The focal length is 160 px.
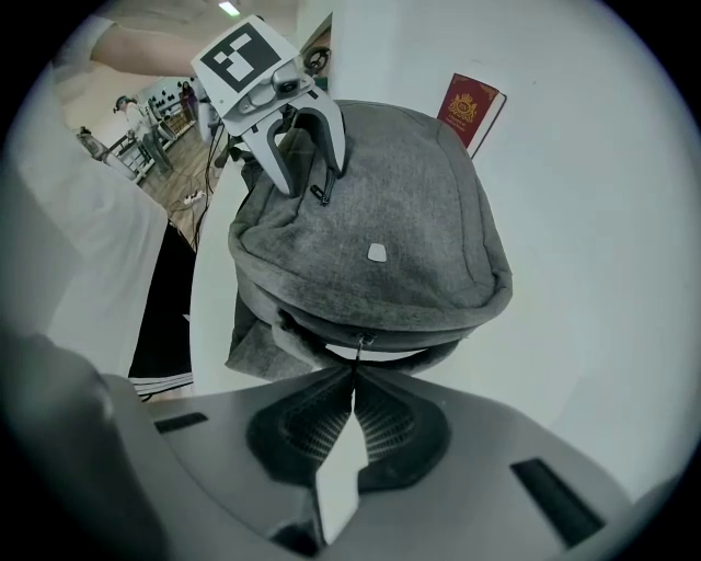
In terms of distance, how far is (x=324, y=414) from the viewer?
7.0 cm

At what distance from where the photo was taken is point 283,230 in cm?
15.1

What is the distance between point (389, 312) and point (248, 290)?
0.121 metres

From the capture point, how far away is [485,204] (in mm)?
186

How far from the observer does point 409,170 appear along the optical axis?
184mm

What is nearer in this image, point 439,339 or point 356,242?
point 439,339

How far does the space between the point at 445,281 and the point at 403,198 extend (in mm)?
110

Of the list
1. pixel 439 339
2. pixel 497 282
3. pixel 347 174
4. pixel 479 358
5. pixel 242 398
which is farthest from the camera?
pixel 347 174

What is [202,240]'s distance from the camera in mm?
189

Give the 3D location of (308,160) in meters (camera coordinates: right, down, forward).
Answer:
(-0.068, -0.189, 0.218)

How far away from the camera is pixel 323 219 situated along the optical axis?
18.1cm

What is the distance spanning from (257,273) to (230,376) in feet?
0.386

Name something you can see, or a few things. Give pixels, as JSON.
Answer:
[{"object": "red passport", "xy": [471, 109]}]

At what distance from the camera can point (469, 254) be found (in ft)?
0.562

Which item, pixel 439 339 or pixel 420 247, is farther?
pixel 420 247

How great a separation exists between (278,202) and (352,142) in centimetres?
13.8

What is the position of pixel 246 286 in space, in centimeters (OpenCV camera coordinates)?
(-9.3, 0.3, 13.3)

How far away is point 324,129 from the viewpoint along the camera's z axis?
154 millimetres
